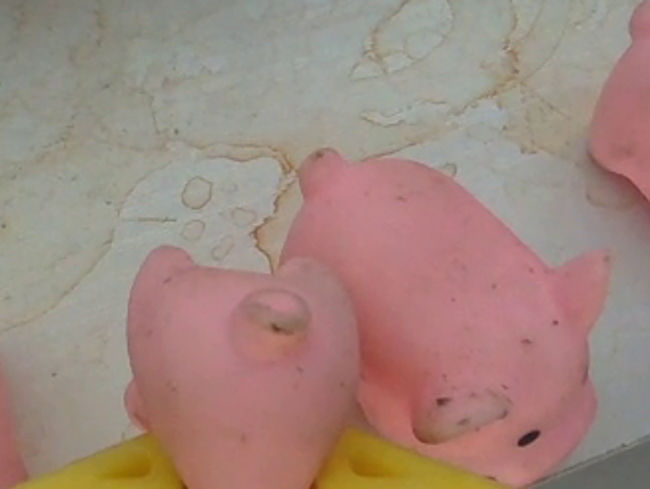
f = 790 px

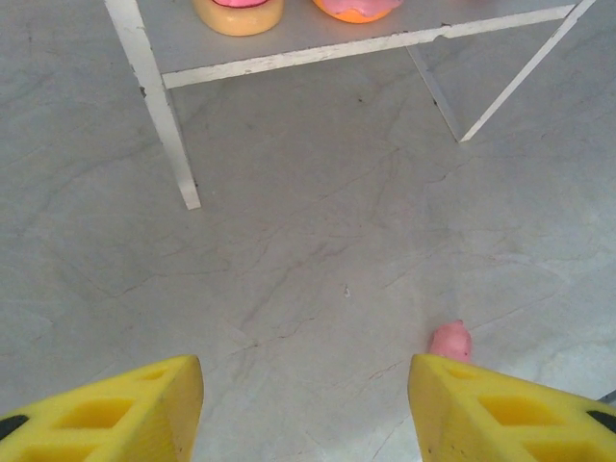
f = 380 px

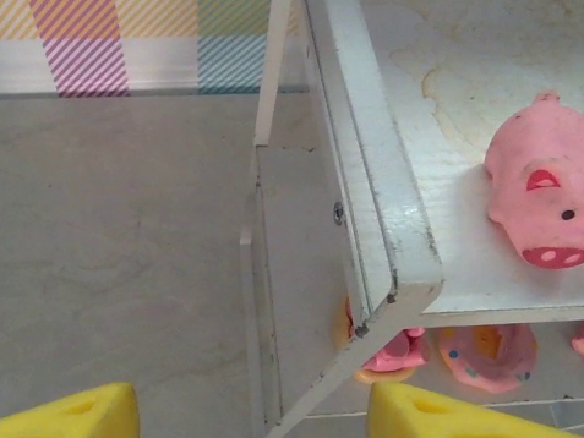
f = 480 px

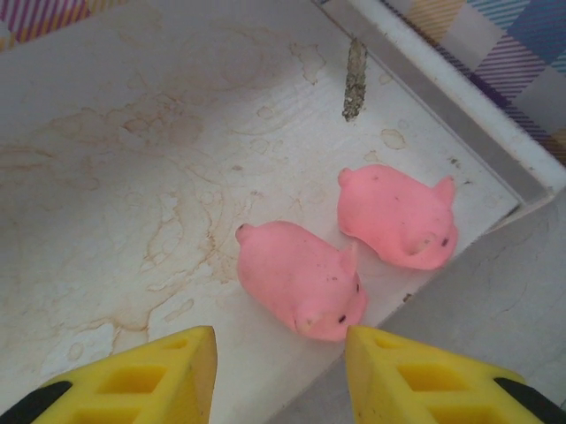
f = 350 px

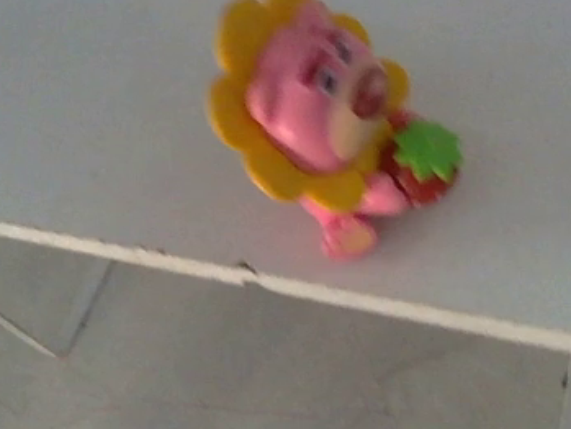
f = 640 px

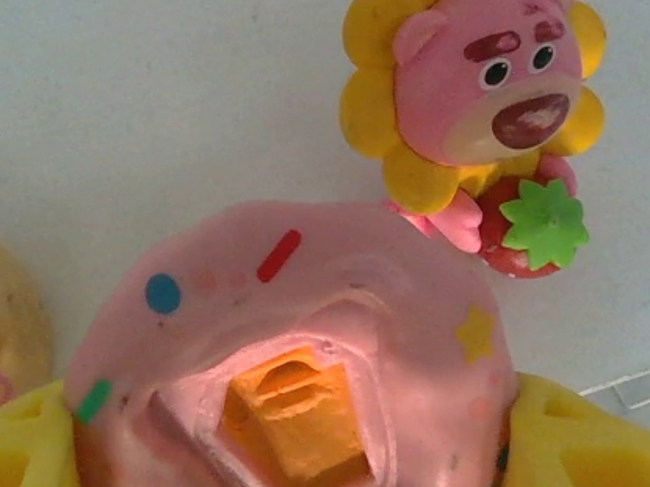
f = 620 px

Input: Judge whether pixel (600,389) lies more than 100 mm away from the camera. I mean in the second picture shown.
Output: Yes
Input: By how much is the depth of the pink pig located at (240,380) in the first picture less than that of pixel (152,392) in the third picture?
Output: 340 mm
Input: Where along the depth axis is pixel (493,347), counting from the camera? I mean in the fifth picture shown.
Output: 319 mm
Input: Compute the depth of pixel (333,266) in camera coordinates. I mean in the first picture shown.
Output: 100 mm
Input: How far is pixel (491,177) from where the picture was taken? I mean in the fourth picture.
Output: 153 mm
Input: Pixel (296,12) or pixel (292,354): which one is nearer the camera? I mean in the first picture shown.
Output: Pixel (292,354)
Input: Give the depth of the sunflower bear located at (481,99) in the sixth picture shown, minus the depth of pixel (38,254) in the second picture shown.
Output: -201 mm
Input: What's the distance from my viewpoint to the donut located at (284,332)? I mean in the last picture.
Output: 76 mm
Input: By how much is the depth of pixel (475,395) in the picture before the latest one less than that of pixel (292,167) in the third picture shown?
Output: 59 mm
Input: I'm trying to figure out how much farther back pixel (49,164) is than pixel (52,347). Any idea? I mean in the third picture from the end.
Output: 24 mm
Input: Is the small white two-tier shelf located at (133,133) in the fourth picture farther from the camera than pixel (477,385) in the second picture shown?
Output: Yes
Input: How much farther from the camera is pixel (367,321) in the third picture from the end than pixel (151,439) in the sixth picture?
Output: 54 mm
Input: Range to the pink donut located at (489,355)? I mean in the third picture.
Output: 301 mm
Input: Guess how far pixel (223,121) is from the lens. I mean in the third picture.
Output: 592 mm
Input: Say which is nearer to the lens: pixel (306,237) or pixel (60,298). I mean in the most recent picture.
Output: Pixel (306,237)
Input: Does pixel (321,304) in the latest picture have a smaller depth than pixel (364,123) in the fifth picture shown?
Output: Yes
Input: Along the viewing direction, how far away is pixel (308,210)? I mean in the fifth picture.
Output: 178 mm
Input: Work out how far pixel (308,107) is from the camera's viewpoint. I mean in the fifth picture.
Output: 147 mm
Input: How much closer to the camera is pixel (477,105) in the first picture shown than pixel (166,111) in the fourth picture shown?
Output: 22 mm
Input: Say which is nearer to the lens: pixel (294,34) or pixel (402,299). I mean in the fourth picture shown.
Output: Pixel (402,299)
